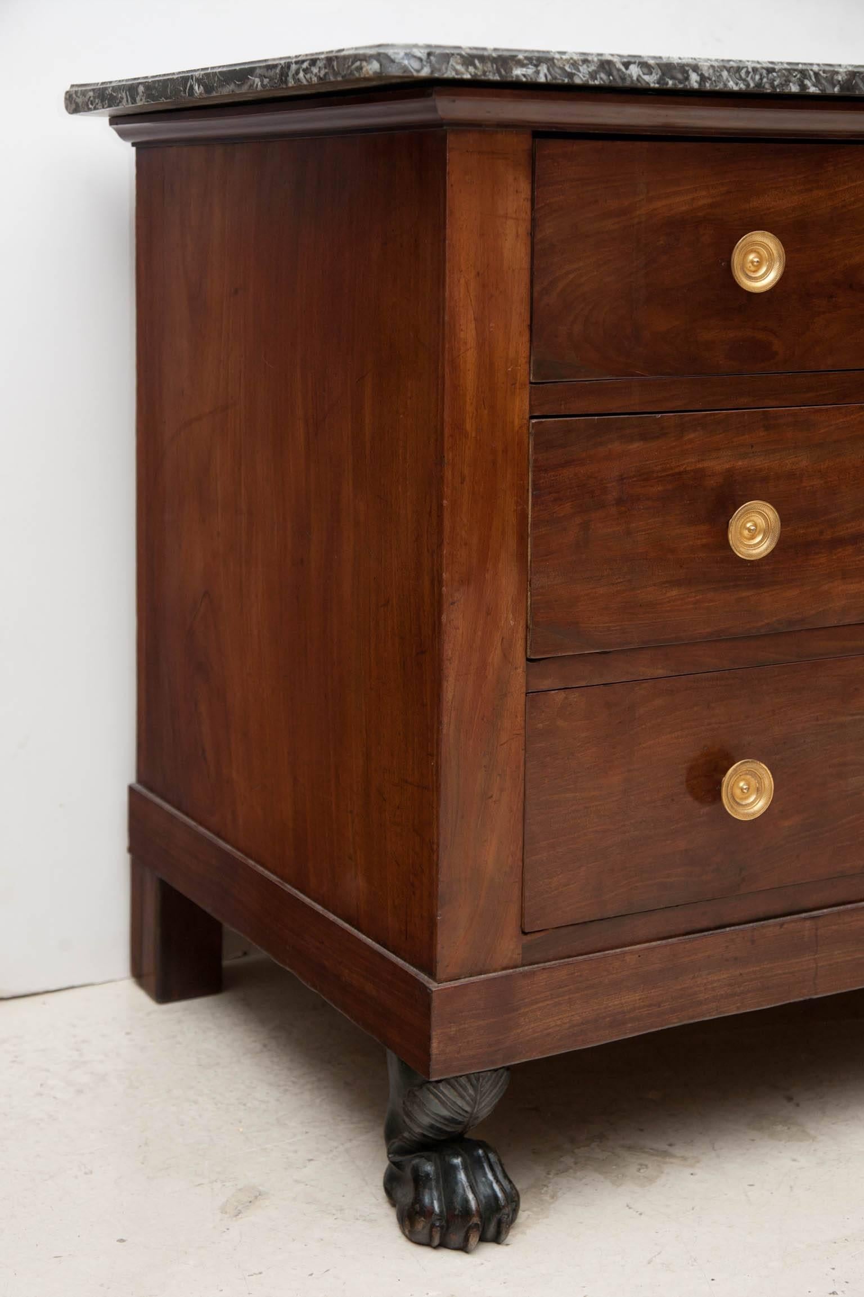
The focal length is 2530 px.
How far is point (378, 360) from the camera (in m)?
1.810
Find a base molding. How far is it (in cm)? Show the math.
Pixel: (287, 926)
Opposite edges: (129, 807), (430, 1035)
Apparent size = √((430 - 129)² + (1035 - 807)²) = 378 px
True size ≈ 29.8 cm
Distance = focal length · true size / apparent size = 2530 · 29.8 / 378 = 199.5 cm
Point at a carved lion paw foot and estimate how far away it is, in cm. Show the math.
Pixel: (451, 1194)
Opposite edges: (384, 1183), (518, 1206)
Apparent size = √((518 - 384)² + (1206 - 1183)²) = 136 px
True size ≈ 10.0 cm
Distance = focal length · true size / apparent size = 2530 · 10.0 / 136 = 186.0 cm
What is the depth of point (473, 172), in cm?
170.8
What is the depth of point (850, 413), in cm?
188.3
